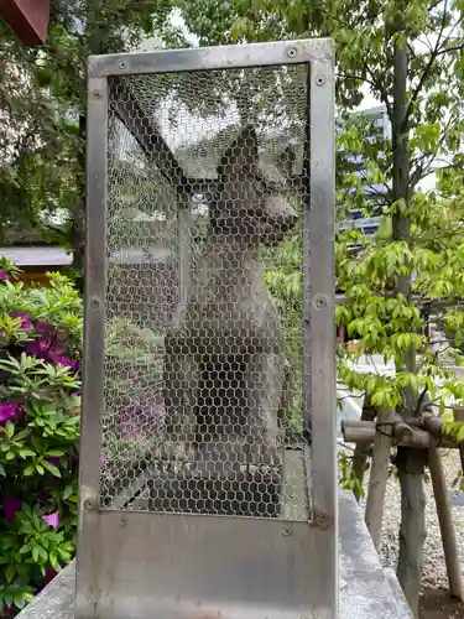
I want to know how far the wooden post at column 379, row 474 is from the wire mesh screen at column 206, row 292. about 159 centimetres
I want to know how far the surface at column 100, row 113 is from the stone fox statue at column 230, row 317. about 39 centimetres
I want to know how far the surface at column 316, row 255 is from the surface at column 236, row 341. about 21 centimetres
